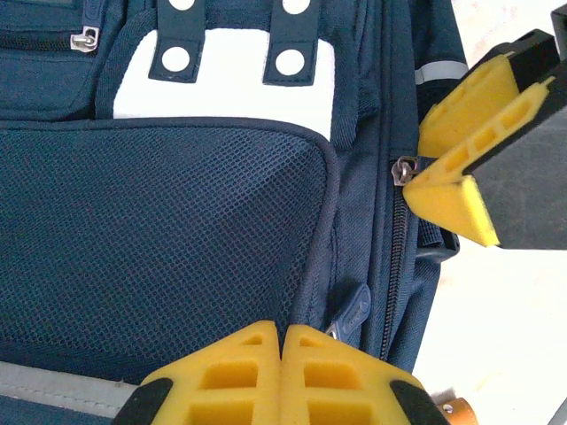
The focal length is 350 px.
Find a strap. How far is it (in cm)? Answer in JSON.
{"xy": [180, 17], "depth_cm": 18.0}
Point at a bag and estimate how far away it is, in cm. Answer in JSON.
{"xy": [199, 150], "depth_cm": 15.4}
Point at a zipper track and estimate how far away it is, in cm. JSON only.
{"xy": [400, 212], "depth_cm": 15.9}
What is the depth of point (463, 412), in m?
0.26
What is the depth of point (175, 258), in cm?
13.6
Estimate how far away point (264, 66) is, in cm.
17.2
